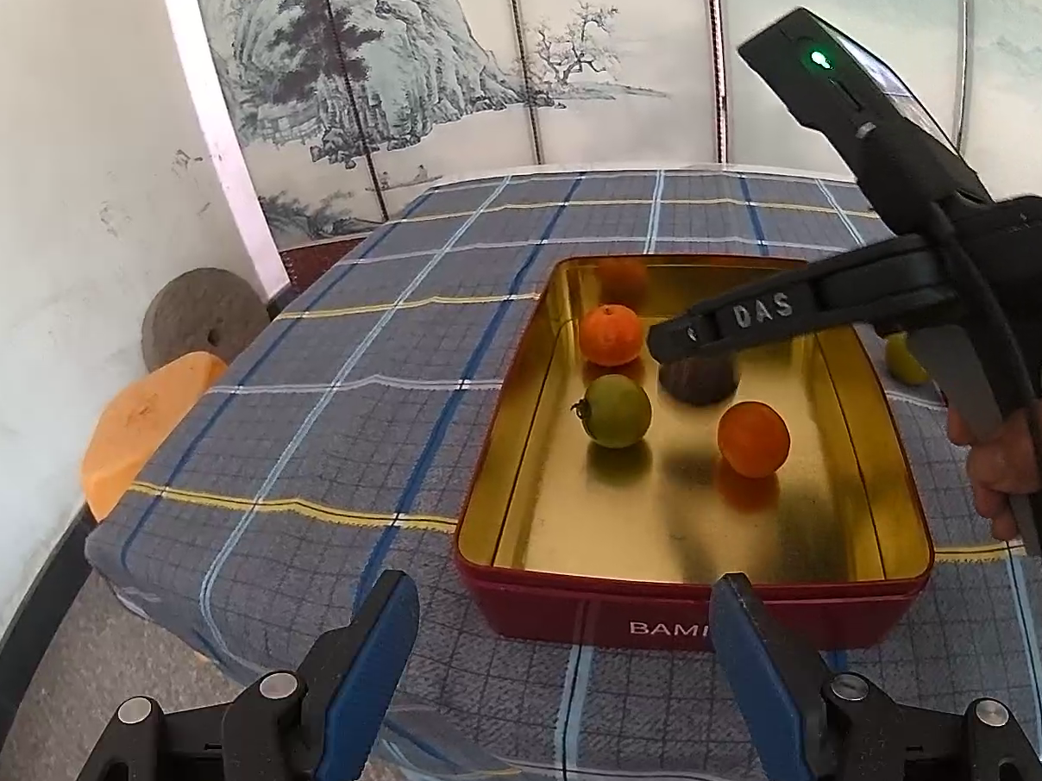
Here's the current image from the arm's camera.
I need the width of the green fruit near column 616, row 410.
approx. 1.4 inches

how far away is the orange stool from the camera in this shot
approx. 26.4 inches

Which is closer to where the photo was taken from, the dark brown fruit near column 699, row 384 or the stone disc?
the dark brown fruit

